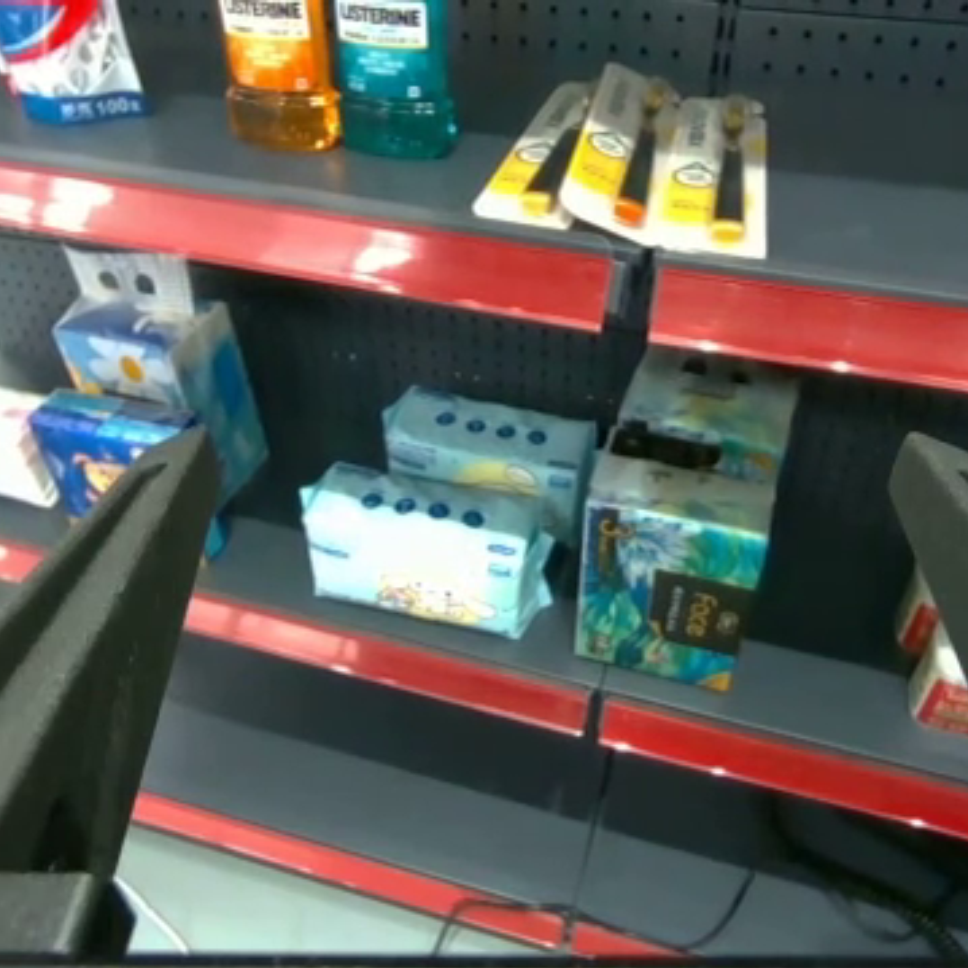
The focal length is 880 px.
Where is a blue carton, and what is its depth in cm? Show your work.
Location: (152, 354)
Endpoints: (89, 297), (265, 439)
Size in the image = √((265 − 89)² + (439 − 297)²) = 226 px
Physical size ≈ 21.2 cm
Depth = focal length × physical size ÷ size in the image = 880 × 21.2 ÷ 226 = 82.5 cm
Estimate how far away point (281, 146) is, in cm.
57.1
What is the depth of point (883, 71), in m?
0.635
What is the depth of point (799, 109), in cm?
63.4
